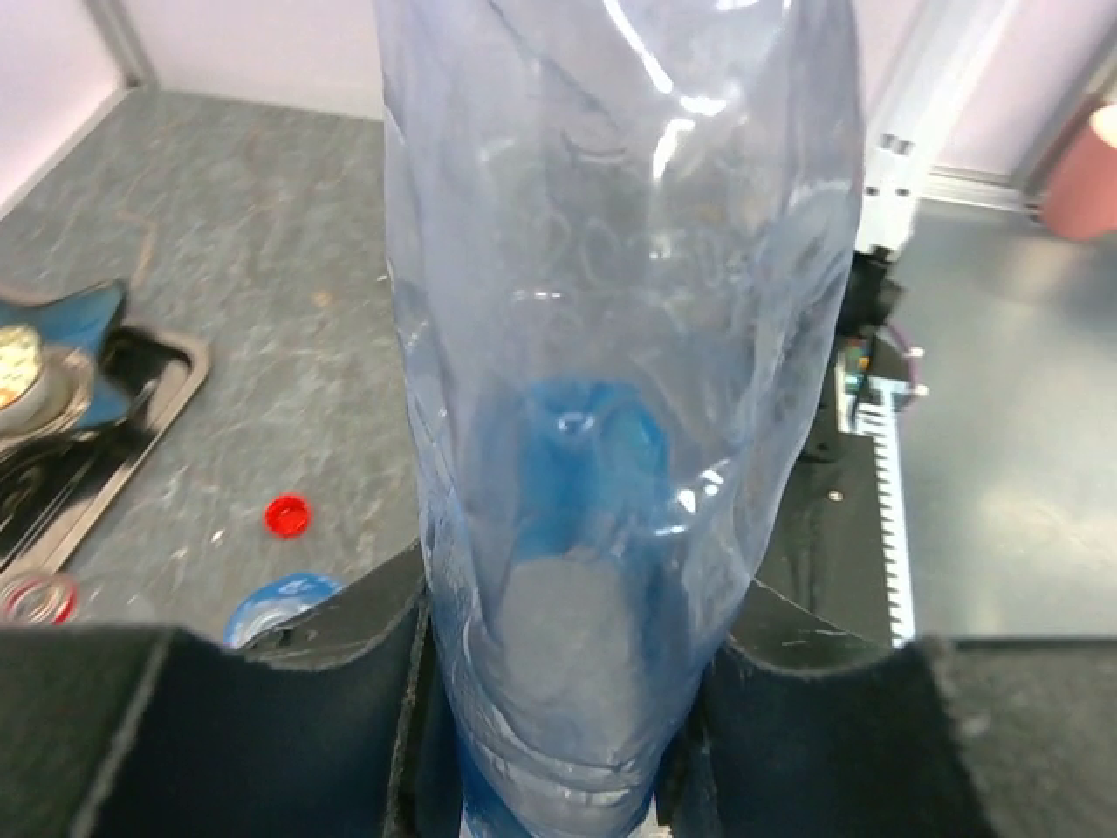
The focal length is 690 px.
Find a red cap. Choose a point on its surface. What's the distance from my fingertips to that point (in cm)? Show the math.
Where the fingertips would meet: at (561, 507), depth ≈ 14.9 cm
Red cap: at (288, 514), depth ≈ 48.6 cm
Forward = object depth - fingertip depth = 48.6 - 14.9 = 33.7 cm
Right of the fingertips ≈ -19.8 cm
Down from the fingertips ≈ 4.7 cm
Straight-line distance = √(forward² + right² + down²) = √(33.7² + (-19.8)² + 4.7²) = 39.4 cm
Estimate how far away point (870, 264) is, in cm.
44.5
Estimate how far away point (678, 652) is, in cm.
7.2
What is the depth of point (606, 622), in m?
0.068
